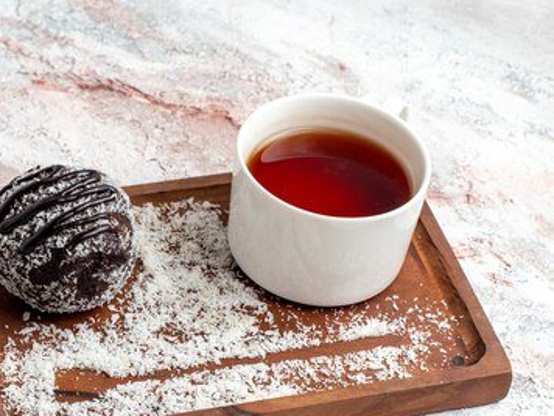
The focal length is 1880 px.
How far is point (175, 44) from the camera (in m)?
0.95
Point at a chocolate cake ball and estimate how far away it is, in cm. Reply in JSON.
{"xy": [61, 239], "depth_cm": 76.4}
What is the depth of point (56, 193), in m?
0.77
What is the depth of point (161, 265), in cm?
82.2
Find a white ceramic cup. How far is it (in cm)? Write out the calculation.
Position in the image: (313, 236)
Edge pixels: (302, 303), (347, 97)
Apparent size = √((347 - 302)² + (303 - 97)²) = 211 px
Actual size ≈ 8.8 cm
Depth = focal length · actual size / apparent size = 1880 · 8.8 / 211 = 78.4 cm
